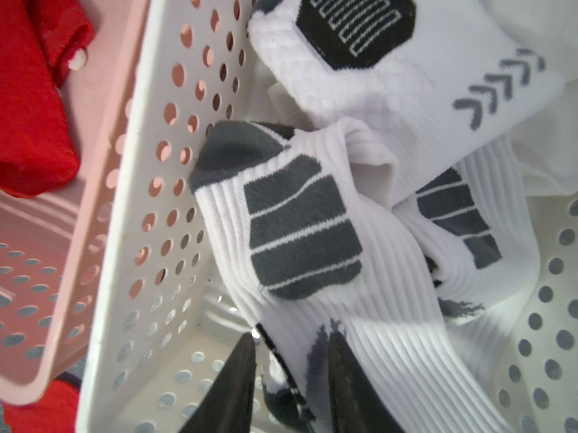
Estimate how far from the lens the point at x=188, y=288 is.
About 15.8 cm.
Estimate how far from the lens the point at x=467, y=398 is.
About 10.2 cm.
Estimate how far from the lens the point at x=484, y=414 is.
About 10.2 cm.
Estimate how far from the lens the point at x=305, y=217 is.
About 9.1 cm.
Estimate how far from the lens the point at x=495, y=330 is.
About 14.4 cm.
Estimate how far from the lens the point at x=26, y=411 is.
About 21.3 cm.
